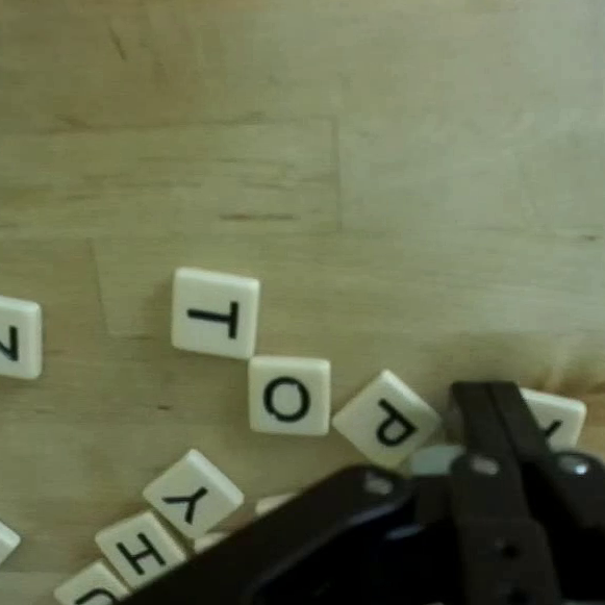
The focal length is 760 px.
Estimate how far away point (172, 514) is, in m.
0.192
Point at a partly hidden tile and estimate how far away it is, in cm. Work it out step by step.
Pixel: (195, 496)
Edge pixels: (168, 470), (220, 522)
Size in the image = sqrt((220 - 168)^2 + (522 - 470)^2) = 74 px
Physical size ≈ 1.9 cm
Distance from the camera = focal length * physical size / size in the image = 760 * 1.9 / 74 = 19.5 cm
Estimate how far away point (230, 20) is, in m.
0.148
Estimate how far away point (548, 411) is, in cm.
17.3
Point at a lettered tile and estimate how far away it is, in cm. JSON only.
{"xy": [0, 345], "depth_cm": 17.7}
